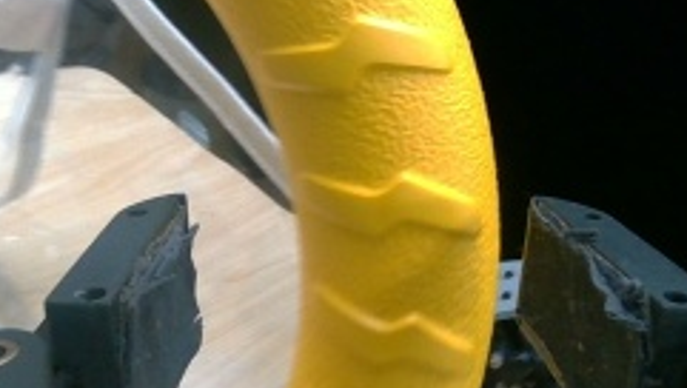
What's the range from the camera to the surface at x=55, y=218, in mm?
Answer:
About 401 millimeters
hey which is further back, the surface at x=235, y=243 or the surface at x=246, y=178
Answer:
The surface at x=246, y=178
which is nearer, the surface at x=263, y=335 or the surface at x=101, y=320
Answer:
The surface at x=101, y=320
